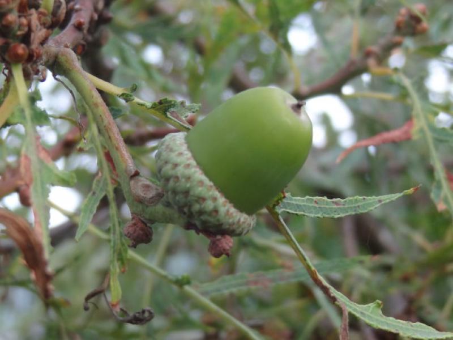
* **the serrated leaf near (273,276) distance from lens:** 189 millimeters
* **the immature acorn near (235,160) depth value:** 131 millimeters
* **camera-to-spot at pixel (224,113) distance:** 134 millimeters
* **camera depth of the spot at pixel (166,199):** 131 millimeters
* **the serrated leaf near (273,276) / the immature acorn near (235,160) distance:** 63 millimeters
